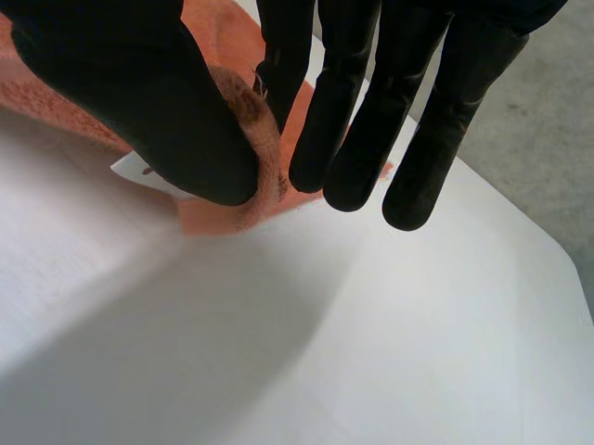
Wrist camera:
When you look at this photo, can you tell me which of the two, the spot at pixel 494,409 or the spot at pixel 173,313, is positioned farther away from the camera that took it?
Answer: spot at pixel 494,409
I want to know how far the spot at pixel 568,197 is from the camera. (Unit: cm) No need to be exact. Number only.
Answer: 56
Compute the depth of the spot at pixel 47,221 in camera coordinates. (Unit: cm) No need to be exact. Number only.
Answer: 16
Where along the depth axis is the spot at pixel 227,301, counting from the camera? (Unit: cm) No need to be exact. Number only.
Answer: 19
